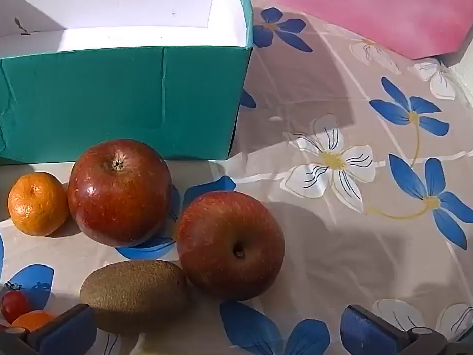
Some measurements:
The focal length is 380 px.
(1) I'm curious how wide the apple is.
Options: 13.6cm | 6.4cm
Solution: 6.4cm
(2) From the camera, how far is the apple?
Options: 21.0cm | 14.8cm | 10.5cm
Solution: 21.0cm
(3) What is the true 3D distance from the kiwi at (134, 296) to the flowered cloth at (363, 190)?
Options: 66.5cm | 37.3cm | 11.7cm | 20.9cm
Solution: 20.9cm
